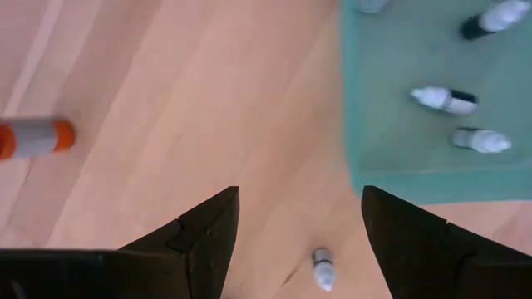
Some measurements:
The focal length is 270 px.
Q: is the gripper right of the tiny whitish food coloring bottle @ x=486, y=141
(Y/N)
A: N
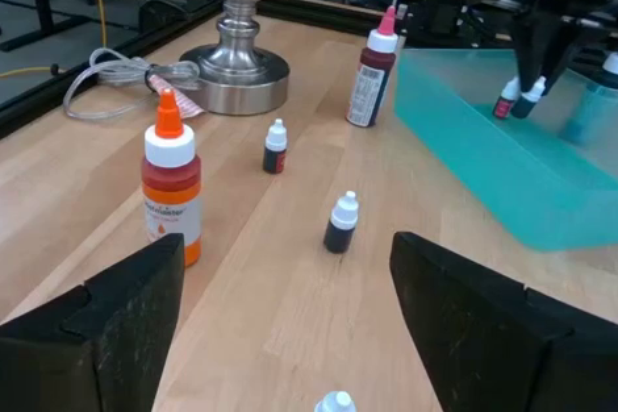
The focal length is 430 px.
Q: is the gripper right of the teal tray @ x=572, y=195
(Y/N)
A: N
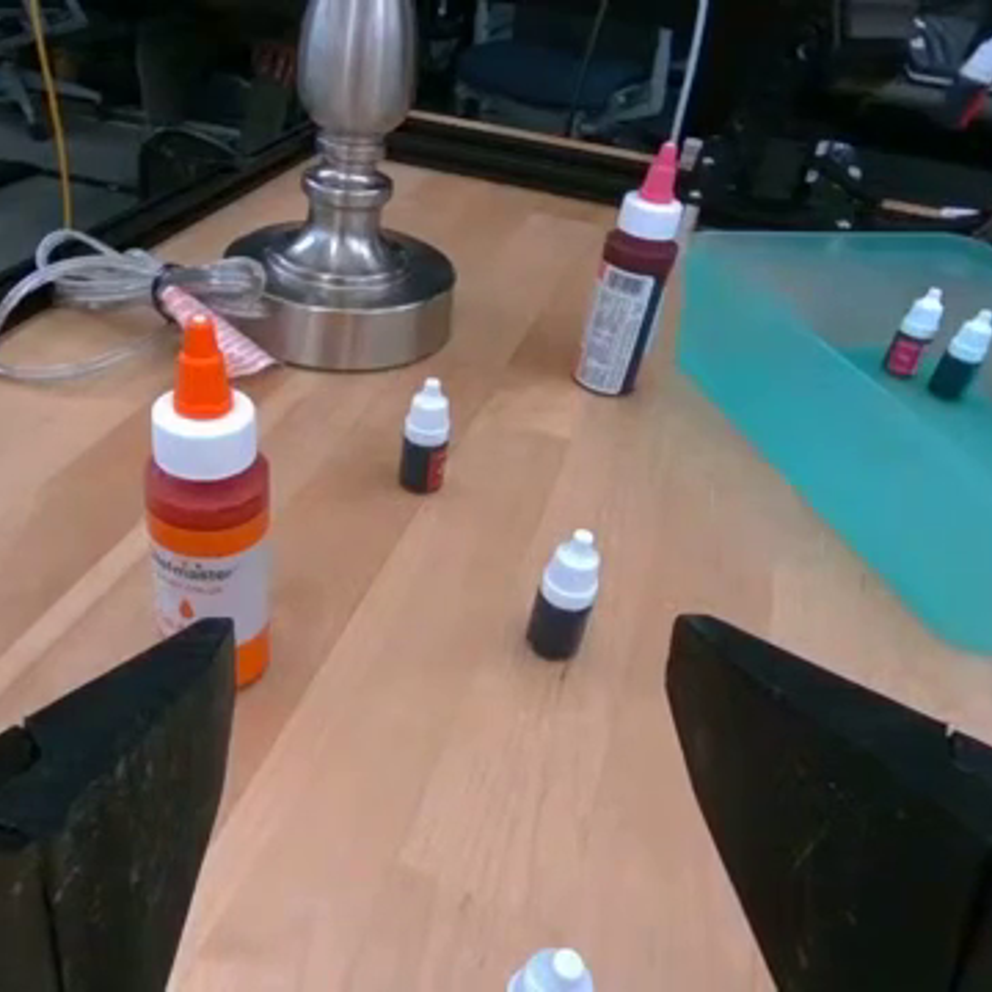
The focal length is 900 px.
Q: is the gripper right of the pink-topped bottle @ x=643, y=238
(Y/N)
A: N
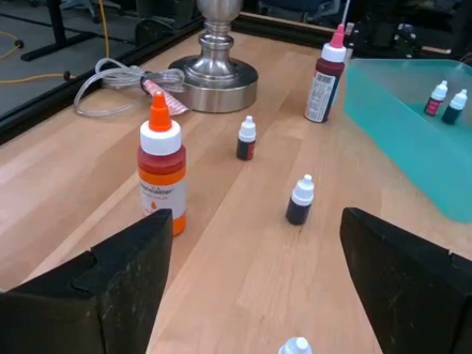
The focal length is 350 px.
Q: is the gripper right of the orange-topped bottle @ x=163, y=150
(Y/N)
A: Y
